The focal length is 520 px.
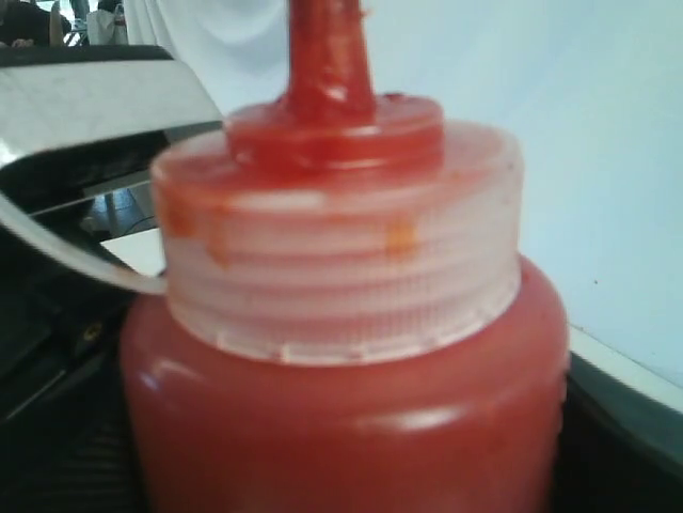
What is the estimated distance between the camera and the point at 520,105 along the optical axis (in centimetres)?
49.2

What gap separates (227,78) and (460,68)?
636mm

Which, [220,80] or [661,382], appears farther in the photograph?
[220,80]

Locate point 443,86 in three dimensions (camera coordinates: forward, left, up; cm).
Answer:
(56.7, -11.0, 16.1)

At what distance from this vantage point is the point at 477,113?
0.540 meters

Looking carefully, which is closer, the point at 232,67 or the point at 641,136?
the point at 641,136

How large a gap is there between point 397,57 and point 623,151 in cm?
28.4

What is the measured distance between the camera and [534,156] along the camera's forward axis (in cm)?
49.7

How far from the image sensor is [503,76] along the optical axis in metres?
0.498

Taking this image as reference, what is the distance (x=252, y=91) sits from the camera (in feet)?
3.239

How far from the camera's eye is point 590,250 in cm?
47.8

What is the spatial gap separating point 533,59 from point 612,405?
0.444 metres

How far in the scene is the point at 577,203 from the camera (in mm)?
474

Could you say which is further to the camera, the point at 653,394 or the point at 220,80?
the point at 220,80

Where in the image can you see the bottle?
(342, 406)

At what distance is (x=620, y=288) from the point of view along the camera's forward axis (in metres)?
0.464

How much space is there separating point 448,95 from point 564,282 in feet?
0.740

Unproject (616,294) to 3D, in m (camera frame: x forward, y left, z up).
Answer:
(0.470, -0.244, -0.052)
